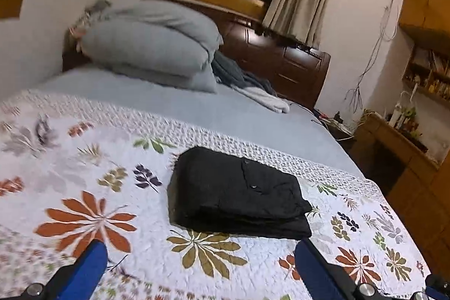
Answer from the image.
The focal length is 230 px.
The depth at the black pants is 484 millimetres.
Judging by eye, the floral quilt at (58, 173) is 420 millimetres from the camera.
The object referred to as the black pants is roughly 330 millimetres long.
